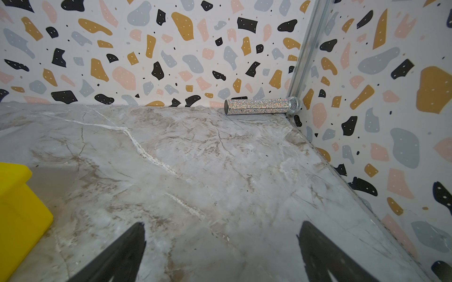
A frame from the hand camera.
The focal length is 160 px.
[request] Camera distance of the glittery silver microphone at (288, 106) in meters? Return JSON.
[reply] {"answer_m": 0.45}
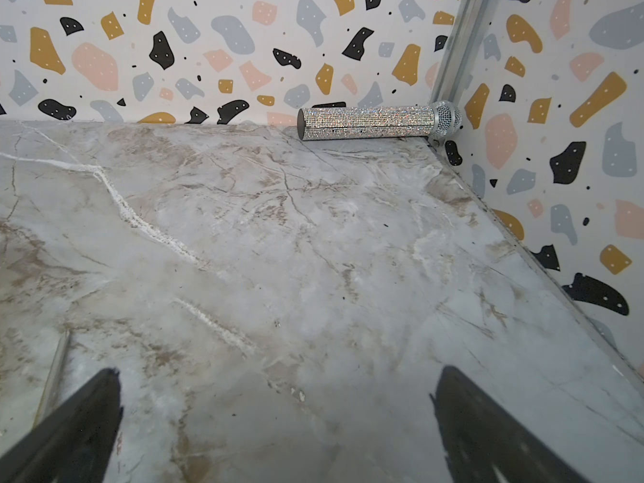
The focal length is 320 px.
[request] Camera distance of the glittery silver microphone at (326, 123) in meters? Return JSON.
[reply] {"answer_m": 0.41}
